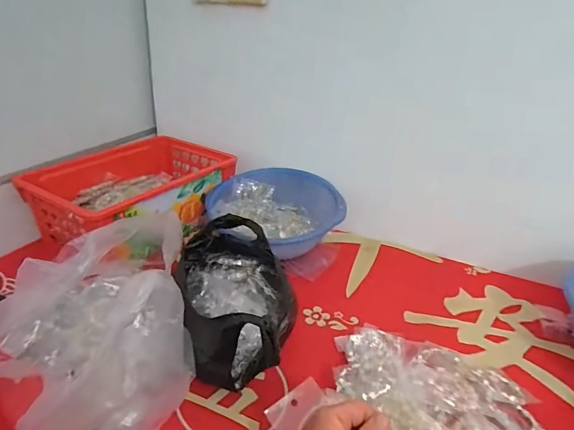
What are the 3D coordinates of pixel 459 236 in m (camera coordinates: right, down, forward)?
(0.373, 0.047, 0.826)

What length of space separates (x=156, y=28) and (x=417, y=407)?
0.871m

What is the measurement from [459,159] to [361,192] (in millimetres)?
217

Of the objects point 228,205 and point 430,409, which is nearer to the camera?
point 430,409

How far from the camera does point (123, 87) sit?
78.6cm

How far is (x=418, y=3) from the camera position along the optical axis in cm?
75.3

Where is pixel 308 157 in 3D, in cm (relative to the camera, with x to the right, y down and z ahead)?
(4.7, -12.7, 82.1)

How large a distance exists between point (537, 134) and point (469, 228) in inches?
8.69

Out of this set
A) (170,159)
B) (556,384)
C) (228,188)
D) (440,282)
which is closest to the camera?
(556,384)

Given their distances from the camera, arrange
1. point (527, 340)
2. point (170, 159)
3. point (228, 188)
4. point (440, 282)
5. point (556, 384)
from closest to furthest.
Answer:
1. point (556, 384)
2. point (527, 340)
3. point (440, 282)
4. point (228, 188)
5. point (170, 159)

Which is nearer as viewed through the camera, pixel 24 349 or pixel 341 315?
pixel 24 349

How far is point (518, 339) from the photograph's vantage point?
1.925 ft

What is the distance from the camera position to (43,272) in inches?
14.97

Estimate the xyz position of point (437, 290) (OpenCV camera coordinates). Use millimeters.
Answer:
(270, 136, 684)

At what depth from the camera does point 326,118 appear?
811 millimetres

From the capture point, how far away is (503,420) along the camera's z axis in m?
0.447

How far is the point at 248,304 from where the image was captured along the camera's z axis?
19.47 inches

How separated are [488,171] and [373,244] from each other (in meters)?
0.289

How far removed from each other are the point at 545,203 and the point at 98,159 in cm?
91.3

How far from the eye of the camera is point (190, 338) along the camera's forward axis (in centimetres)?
44.4

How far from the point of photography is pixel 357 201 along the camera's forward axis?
860 millimetres

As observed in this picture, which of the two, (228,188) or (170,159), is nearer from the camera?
(228,188)

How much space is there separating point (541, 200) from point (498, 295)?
0.226 m
